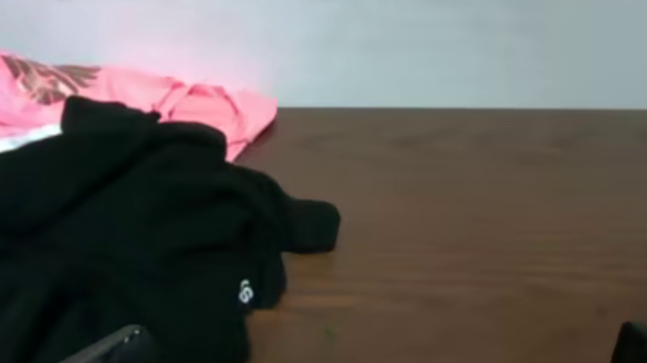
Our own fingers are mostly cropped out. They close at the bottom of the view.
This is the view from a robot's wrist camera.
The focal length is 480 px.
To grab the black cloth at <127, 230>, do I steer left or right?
left
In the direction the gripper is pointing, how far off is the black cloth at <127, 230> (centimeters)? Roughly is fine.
14 cm
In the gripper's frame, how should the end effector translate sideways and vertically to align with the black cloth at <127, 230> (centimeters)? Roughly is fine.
13 cm left and 6 cm down
